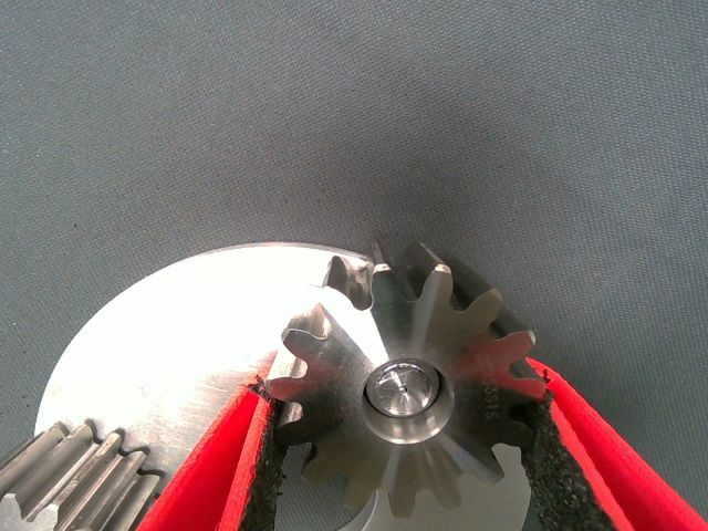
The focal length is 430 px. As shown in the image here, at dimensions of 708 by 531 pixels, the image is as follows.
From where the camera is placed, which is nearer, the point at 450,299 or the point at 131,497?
the point at 450,299

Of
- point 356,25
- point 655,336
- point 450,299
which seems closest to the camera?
point 450,299

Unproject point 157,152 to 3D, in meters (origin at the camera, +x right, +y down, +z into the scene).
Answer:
(-0.048, -0.026, 0.100)

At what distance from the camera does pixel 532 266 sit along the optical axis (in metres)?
0.110

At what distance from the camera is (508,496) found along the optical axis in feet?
0.398

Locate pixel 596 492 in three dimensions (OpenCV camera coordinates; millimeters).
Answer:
(34, 33, 60)

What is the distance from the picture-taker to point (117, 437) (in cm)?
10.7

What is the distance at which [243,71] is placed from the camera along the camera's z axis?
0.317ft

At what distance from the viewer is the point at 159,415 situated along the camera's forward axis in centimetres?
10.9

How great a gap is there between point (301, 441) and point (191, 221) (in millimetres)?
59

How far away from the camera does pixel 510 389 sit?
7.5 centimetres

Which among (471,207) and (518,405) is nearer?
(518,405)

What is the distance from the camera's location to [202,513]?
0.061m

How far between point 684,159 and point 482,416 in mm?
84

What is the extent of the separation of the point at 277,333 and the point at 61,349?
0.060m

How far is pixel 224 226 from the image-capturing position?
0.345 ft

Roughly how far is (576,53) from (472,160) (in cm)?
3.4

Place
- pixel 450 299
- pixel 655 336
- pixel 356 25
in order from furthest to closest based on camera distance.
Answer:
pixel 655 336 → pixel 356 25 → pixel 450 299

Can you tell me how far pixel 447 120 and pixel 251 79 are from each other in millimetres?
47

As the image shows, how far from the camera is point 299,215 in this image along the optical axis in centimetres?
10.5

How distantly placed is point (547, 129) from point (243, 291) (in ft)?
0.272

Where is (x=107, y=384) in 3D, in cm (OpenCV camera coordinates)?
(-6.4, 3.2, 10.7)
